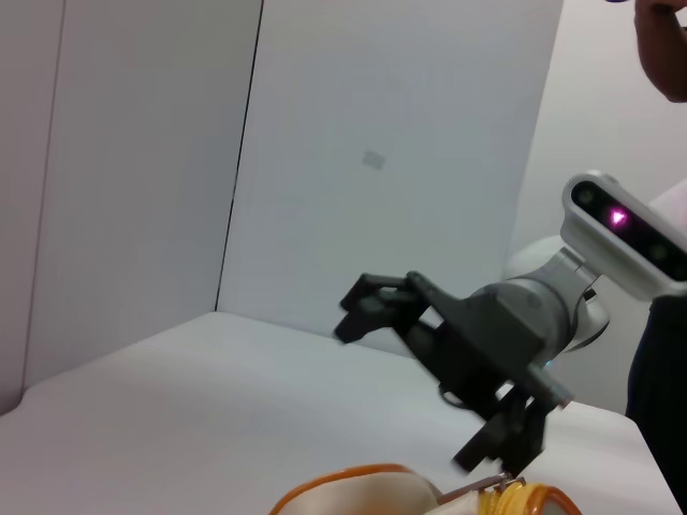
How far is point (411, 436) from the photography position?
2.210 feet

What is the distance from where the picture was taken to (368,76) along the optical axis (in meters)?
0.908

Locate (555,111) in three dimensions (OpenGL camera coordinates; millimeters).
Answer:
(493, 337, -1484)

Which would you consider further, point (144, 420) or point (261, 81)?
point (261, 81)

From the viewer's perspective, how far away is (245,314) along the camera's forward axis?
0.997 metres

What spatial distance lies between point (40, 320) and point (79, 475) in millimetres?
186

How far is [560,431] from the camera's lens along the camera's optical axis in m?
0.754

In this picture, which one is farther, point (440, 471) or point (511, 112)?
point (511, 112)

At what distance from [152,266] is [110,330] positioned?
0.099 meters

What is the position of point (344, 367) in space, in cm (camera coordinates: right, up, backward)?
(1.0, -13.8, -84.0)

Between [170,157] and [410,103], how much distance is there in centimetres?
33.3

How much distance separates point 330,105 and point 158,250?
0.320 m

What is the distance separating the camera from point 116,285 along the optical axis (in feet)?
2.412

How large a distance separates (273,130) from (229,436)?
1.632 feet

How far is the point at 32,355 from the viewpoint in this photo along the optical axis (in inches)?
24.67

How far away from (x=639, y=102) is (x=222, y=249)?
1.001 m

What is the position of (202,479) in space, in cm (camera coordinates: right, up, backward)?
(-10.7, -17.5, -52.7)

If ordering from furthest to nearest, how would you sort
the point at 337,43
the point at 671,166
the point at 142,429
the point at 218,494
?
the point at 671,166, the point at 337,43, the point at 142,429, the point at 218,494

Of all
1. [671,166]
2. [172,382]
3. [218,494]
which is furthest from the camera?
[671,166]

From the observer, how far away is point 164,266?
82.8 centimetres

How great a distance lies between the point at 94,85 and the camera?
62.7cm

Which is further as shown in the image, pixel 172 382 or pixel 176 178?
pixel 176 178

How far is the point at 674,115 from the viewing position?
1.424 m
